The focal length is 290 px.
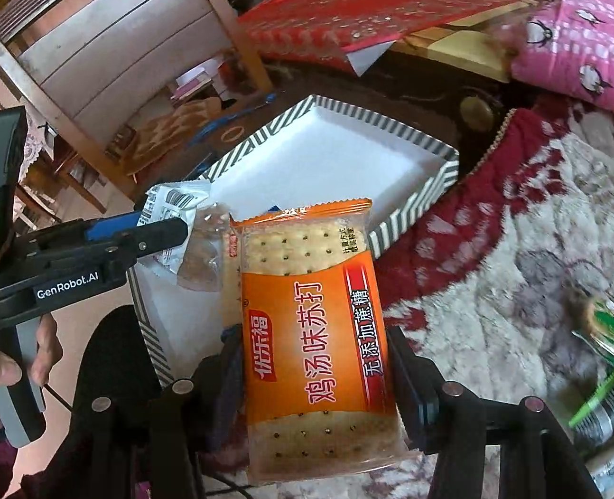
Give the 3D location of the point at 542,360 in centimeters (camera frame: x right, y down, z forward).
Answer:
(17.6, 8.3, 15.4)

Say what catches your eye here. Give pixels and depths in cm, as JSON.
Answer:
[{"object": "floral blanket", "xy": [533, 236], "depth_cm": 21.0}]

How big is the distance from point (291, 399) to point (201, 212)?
0.250 metres

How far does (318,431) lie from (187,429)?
1.85 inches

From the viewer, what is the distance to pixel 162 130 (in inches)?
35.13

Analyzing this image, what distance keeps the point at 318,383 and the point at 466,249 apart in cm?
19.0

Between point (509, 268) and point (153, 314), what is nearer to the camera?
point (509, 268)

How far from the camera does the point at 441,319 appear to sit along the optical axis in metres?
0.210

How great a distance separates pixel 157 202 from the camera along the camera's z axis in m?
0.195

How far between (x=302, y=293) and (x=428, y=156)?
0.721ft

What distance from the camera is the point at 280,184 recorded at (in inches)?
13.02

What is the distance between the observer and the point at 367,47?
47.6 centimetres

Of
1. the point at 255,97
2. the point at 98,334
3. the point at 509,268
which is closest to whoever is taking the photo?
the point at 509,268

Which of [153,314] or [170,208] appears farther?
[153,314]

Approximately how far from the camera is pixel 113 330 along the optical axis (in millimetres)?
255

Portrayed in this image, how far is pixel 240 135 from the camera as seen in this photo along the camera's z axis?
1.425 ft

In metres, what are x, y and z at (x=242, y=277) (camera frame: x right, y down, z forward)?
(-0.028, 0.012, 0.125)

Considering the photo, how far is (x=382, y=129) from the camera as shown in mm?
296
